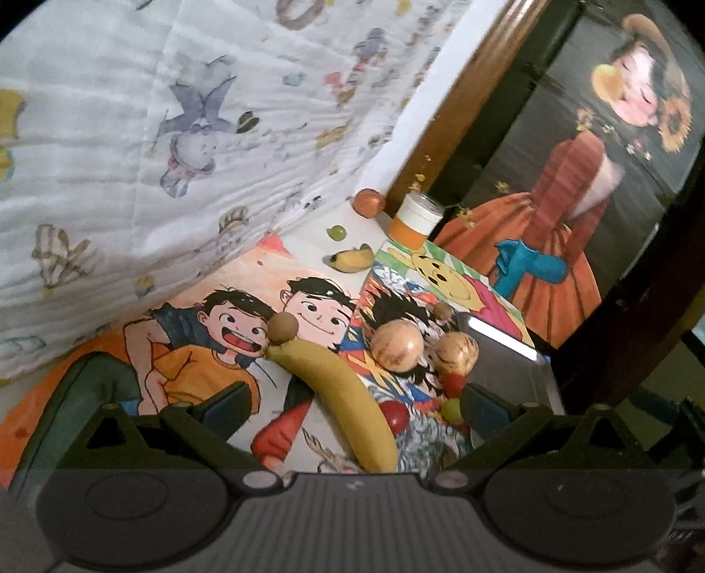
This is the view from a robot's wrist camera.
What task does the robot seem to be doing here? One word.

Picking

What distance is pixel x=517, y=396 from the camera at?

about 41.1 centimetres

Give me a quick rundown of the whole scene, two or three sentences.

A dark gripper is at the bottom of the frame, facing a surface covered with colorful cartoon pictures and scattered with fruit-like items and small round objects. A white cloth with cartoon animal prints hangs on the left, and an orange-and-white container stands toward the back. On the right is a dark panel with a painting of a woman in an orange skirt and a hat.

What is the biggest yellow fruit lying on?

The large banana is lying on the cartoon pictures that cover the surface.

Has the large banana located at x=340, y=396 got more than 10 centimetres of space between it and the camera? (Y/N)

Y

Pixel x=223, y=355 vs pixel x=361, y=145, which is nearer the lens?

pixel x=223, y=355

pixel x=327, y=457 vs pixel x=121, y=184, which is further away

pixel x=327, y=457

